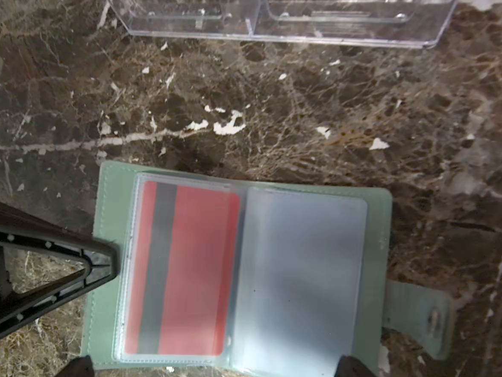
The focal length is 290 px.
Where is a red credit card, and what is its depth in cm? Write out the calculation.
Position in the image: (187, 223)
Opposite edges: (133, 266), (232, 277)
Apparent size = sqrt((232 - 133)^2 + (277 - 266)^2) = 100 px
Actual size ≈ 5.5 cm
Distance = focal length * actual size / apparent size = 290 * 5.5 / 100 = 15.9 cm
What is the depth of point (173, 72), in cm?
20.2
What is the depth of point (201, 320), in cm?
16.0
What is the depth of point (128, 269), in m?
0.151
